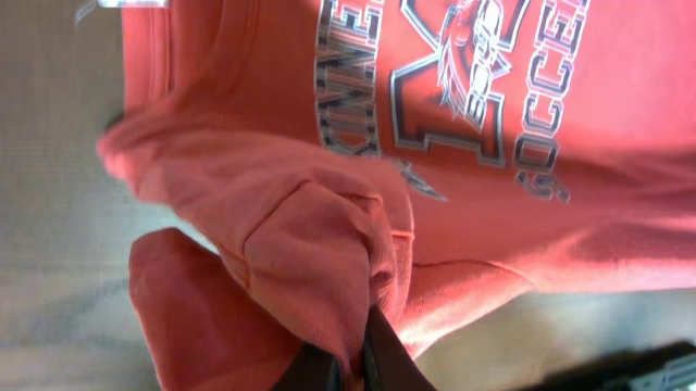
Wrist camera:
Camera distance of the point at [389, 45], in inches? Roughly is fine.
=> Somewhere near 10 in.
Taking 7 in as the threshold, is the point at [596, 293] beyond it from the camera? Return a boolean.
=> True
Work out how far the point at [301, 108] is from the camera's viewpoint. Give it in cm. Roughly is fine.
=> I'd say 24 cm.
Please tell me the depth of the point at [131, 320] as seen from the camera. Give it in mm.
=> That's 240 mm.
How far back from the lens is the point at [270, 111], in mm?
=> Roughly 238 mm from the viewpoint.
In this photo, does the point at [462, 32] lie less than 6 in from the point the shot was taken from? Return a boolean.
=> False
